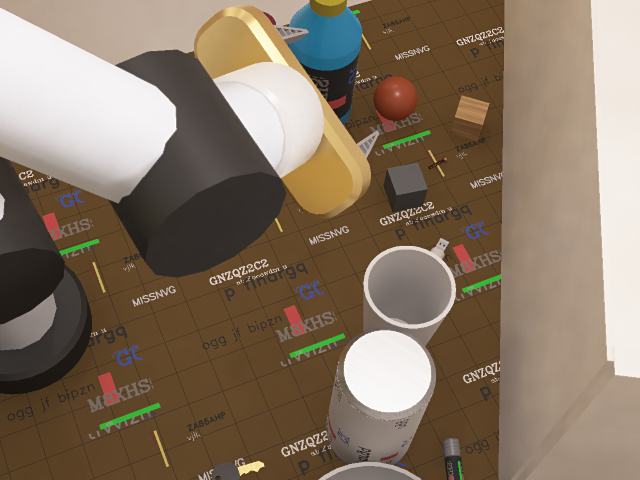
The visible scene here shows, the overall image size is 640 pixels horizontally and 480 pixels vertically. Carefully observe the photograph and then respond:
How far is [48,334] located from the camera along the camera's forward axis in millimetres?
743

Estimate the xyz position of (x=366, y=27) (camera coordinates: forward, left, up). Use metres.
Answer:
(0.960, -0.045, 0.207)

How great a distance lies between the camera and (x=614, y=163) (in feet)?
1.89

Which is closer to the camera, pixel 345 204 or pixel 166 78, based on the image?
pixel 166 78

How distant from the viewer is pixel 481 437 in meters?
0.76

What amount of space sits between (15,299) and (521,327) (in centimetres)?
35.9

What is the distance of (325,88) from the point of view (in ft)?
2.75

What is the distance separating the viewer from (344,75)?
2.727 ft

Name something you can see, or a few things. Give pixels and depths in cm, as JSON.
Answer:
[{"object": "ball", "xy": [395, 98], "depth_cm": 87.4}, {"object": "bottle", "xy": [329, 51], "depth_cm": 80.1}]

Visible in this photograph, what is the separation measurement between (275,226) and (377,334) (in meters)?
0.21

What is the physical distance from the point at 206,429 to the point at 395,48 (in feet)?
1.36

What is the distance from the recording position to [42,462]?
73.0 cm

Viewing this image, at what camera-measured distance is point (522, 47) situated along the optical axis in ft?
2.82

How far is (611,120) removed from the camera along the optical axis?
0.59 metres

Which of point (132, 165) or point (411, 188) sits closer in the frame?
point (132, 165)

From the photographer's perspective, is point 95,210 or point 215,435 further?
point 95,210

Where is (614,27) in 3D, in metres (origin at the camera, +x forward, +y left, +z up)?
(0.628, -0.188, 0.135)

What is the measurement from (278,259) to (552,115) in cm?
25.7
